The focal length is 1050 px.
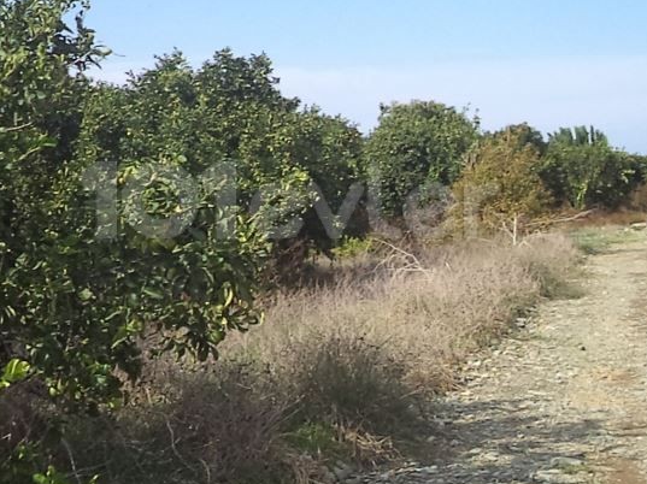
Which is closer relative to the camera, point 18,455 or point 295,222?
point 18,455

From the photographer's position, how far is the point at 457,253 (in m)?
17.5

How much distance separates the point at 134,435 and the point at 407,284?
7571 mm

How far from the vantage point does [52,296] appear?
3847mm

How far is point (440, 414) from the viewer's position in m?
8.09

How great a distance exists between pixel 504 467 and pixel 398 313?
13.6 ft

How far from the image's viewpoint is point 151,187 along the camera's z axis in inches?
171

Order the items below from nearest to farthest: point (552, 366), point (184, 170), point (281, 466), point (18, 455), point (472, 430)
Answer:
point (18, 455) < point (184, 170) < point (281, 466) < point (472, 430) < point (552, 366)

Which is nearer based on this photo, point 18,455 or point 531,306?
point 18,455

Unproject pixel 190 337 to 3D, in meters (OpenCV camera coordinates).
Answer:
(-0.57, 0.41, 4.51)

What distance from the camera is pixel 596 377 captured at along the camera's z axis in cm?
952

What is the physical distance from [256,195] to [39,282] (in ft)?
6.08

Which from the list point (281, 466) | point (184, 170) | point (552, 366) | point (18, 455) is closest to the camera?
point (18, 455)

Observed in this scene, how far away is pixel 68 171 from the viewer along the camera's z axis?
444 centimetres

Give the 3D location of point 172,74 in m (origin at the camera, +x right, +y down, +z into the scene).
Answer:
(-2.07, -2.31, 14.34)

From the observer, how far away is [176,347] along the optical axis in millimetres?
4616

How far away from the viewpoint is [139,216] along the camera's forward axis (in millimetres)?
4320

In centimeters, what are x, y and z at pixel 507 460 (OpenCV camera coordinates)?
(116, 138, 676)

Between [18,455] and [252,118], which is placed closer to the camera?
[18,455]

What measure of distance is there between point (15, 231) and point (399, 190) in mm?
18852

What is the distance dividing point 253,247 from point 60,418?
1.07 m

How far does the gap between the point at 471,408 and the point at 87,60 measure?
4.66 metres

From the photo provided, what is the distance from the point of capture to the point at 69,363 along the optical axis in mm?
3950
